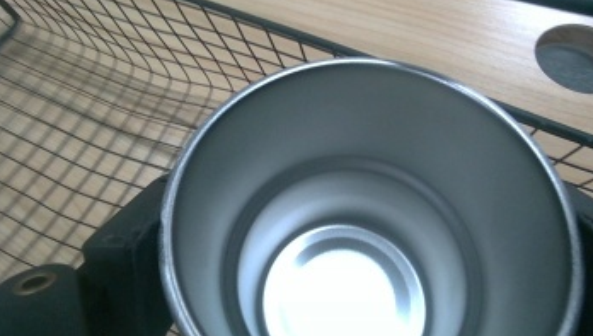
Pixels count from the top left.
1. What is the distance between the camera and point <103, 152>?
20.5 cm
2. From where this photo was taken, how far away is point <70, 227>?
18.8 cm
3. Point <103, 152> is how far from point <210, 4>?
11.2 cm
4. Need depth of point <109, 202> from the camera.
19.1 cm
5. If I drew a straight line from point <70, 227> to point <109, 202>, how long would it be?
2.1 cm
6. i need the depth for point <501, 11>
21.6 cm
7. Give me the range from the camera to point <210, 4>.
13.6 cm
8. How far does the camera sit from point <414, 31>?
21.6 cm
